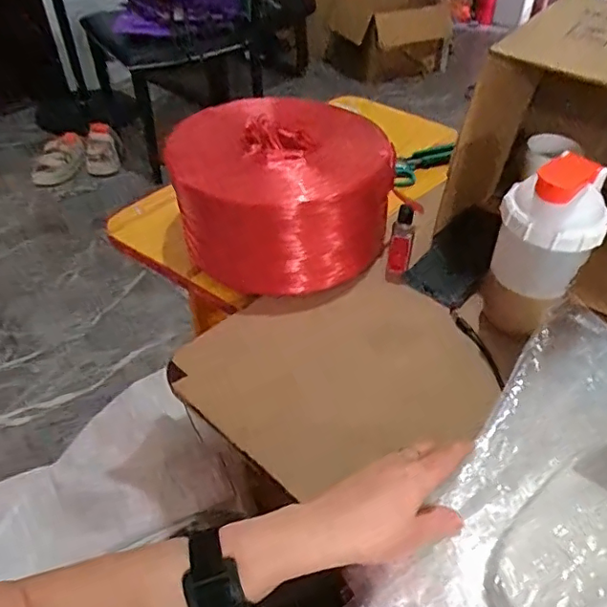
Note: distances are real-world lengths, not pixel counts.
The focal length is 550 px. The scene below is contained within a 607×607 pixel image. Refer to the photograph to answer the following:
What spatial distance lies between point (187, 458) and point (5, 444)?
0.56 m

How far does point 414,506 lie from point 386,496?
2.4 cm

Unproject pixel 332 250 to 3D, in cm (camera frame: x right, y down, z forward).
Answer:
(3.4, -5.9, 63.0)

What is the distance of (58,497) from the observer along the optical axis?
1.02 meters

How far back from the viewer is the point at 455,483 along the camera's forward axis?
44.0cm

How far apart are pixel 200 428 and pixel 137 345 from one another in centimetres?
56.3

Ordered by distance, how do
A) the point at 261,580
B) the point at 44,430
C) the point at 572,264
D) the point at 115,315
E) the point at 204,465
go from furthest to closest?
the point at 115,315
the point at 44,430
the point at 204,465
the point at 572,264
the point at 261,580

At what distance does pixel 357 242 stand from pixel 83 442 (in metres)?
0.88

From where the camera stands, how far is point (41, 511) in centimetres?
100.8

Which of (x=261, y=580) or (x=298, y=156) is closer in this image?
(x=261, y=580)

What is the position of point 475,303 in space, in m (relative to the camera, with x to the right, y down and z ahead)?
(0.206, 0.000, 0.642)

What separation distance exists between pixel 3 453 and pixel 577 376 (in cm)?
126.2

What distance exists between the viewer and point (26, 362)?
149.8 centimetres

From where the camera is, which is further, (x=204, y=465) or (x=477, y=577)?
(x=204, y=465)

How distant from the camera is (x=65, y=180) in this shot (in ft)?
7.01

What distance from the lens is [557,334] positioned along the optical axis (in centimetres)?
54.4

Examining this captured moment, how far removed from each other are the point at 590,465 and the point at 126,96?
92.34 inches

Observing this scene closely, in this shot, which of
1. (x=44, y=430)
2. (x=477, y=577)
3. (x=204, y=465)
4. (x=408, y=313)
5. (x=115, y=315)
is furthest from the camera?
(x=115, y=315)

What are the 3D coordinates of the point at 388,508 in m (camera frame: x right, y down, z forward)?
(0.060, 0.144, 0.375)

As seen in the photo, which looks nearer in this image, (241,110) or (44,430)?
(241,110)

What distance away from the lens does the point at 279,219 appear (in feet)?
1.91

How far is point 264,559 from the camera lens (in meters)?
0.36

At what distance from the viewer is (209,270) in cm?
67.8
